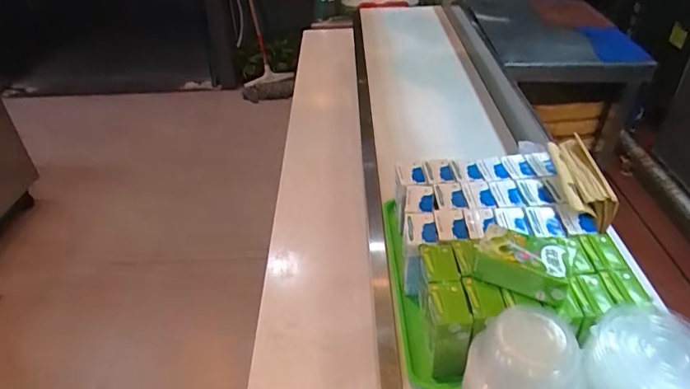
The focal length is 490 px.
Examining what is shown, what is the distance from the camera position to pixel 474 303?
57.0 centimetres

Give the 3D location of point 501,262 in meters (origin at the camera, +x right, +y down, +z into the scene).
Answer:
(0.184, 0.080, 0.573)

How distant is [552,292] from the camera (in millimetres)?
551

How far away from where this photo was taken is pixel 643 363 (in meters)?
0.480

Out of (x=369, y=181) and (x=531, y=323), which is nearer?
(x=531, y=323)

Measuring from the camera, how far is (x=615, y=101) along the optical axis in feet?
4.326

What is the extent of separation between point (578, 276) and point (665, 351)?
0.455 feet

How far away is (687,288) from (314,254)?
1.212m

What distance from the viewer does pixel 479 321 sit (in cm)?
56.2

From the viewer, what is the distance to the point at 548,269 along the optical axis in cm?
56.5

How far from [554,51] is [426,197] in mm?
770

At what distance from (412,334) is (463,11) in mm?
1043

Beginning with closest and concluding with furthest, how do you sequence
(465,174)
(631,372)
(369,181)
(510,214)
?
(631,372) → (510,214) → (465,174) → (369,181)

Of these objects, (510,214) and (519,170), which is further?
(519,170)

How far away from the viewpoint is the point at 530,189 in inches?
28.78

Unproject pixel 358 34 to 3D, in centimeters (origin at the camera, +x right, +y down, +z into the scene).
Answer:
(3.6, -42.9, 130.7)

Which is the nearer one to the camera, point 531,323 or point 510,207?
point 531,323

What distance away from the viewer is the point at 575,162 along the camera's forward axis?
0.713 metres

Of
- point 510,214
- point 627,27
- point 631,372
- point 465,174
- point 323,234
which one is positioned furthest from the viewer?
point 627,27

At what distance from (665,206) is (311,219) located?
1.412m

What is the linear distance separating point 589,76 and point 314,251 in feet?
2.744

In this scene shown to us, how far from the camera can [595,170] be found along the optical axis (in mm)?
687

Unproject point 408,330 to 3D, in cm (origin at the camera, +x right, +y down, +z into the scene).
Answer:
(8.9, 19.0, 67.9)
